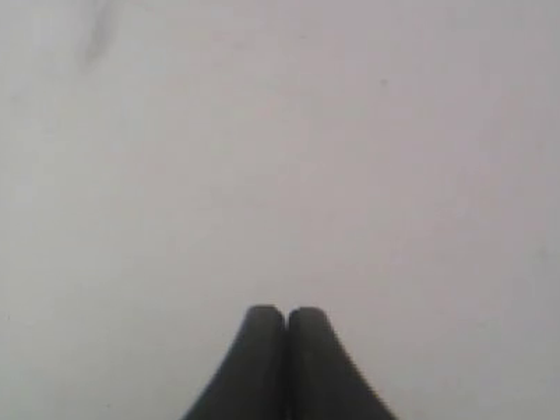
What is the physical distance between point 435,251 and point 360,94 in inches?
2.50

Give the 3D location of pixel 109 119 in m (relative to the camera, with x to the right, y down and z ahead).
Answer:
(-0.066, -0.035, 0.266)

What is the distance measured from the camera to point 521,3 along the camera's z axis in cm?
23.3

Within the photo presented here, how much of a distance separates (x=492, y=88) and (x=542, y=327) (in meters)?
0.087

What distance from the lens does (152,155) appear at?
26.5 centimetres

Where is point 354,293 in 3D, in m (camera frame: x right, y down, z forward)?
(0.028, 0.032, 0.260)

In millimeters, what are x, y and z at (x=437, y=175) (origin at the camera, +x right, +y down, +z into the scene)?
(57, -13, 248)

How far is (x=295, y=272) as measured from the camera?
10.36 inches

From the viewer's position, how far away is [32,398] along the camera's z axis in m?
0.294

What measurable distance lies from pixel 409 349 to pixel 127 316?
0.368ft

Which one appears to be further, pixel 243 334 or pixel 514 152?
pixel 514 152

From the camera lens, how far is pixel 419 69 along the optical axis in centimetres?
24.2

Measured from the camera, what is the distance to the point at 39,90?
10.58 inches

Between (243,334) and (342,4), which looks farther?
(342,4)

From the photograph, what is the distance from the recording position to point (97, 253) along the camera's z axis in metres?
0.276

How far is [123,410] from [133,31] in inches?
6.04

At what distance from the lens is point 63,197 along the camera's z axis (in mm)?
274

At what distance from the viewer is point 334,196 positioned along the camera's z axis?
0.838 feet

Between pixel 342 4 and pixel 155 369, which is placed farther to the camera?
pixel 155 369

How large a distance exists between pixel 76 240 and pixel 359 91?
5.00 inches

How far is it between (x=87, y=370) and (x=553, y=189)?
0.195 metres

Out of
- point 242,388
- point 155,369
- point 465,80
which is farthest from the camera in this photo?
point 155,369

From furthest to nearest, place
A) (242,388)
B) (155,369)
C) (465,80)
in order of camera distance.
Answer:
(155,369) > (465,80) > (242,388)
